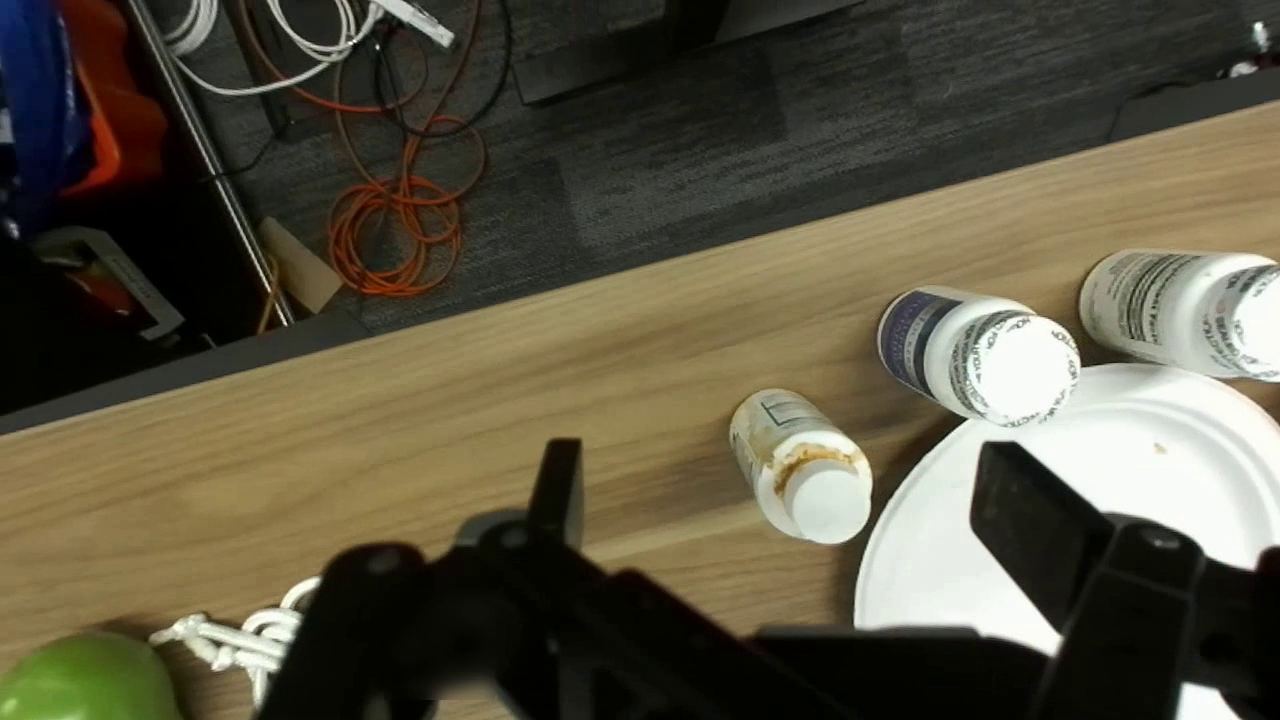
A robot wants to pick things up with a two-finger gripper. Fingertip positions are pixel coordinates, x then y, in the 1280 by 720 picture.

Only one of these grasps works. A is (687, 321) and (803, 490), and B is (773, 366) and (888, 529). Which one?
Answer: B

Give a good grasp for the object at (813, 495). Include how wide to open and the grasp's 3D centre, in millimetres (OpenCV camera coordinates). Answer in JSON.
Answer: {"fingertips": [[807, 386], [810, 550]], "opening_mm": 65, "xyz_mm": [62, 40, 275]}

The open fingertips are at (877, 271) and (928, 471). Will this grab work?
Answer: No

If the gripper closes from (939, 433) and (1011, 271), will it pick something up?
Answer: Yes

